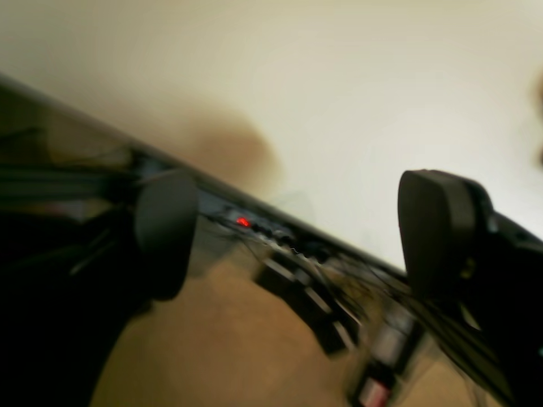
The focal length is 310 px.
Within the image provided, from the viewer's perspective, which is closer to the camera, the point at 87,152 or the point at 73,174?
the point at 73,174

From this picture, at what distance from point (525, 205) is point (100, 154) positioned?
3.268 feet

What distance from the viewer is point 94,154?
929mm

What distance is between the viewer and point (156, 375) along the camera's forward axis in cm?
102.3

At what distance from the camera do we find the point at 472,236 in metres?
0.069

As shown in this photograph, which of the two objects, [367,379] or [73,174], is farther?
[367,379]

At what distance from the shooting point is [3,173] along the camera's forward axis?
0.478m

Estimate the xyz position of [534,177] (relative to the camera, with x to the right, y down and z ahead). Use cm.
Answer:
(15.9, -1.6, 17.0)

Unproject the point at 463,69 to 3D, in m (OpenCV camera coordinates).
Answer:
(0.116, -0.081, 0.174)

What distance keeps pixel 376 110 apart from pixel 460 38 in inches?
2.64

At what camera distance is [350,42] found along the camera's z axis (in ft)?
0.591

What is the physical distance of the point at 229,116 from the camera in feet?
0.609

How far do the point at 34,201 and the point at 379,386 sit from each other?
3.061 ft

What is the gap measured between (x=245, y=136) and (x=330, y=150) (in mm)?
51

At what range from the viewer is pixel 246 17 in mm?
184

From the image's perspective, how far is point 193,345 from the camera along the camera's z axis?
1.007 meters

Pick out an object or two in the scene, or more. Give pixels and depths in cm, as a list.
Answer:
- table (332,85): 18.2 cm

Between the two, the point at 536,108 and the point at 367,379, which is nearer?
the point at 536,108
